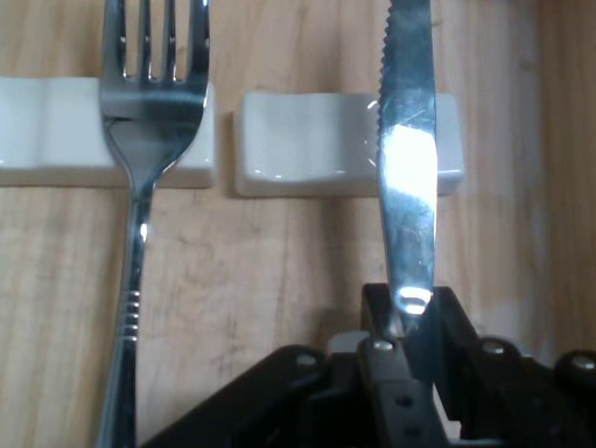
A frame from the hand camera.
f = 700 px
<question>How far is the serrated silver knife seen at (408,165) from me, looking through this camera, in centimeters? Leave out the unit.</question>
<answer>17.6</answer>
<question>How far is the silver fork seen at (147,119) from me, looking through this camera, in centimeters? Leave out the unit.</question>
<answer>21.8</answer>
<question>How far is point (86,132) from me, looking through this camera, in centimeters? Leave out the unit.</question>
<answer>22.1</answer>
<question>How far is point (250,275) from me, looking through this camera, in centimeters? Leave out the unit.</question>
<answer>23.3</answer>
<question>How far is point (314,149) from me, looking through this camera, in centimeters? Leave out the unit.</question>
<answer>23.3</answer>
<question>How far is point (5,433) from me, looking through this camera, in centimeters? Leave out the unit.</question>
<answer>20.9</answer>
